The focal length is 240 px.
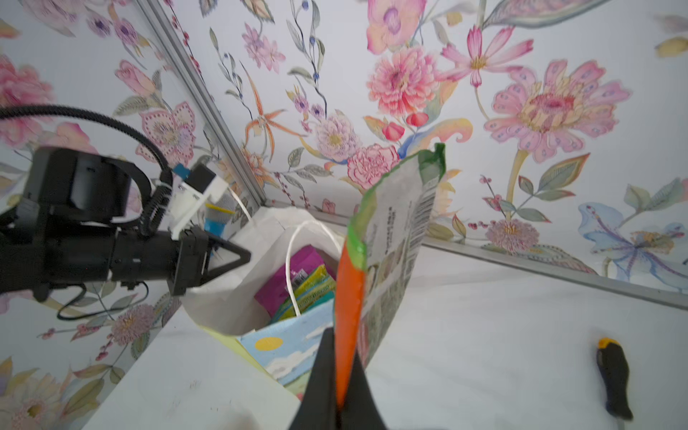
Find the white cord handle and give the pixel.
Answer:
[288,275]

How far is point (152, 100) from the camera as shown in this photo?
21.42 inches

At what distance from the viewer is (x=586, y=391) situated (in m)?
0.352

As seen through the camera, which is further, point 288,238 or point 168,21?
point 168,21

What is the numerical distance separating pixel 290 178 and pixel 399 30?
465 millimetres

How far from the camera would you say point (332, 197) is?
0.697 metres

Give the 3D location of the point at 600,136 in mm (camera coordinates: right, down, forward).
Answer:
(380, -90, 343)

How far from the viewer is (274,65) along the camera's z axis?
0.491 meters

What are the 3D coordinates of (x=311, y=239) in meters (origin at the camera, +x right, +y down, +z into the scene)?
(-0.042, 0.060, 0.437)

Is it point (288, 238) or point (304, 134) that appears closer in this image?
point (288, 238)

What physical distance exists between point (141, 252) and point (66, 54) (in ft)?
1.382

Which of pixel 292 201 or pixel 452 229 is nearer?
pixel 452 229

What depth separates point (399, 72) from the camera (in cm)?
40.2

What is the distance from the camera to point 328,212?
74.7 cm

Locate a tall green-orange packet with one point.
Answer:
(394, 230)

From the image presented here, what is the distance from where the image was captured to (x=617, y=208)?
395 mm

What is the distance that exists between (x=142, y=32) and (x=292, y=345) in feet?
2.147

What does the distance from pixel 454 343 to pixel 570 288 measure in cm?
24.0

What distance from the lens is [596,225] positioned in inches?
16.80
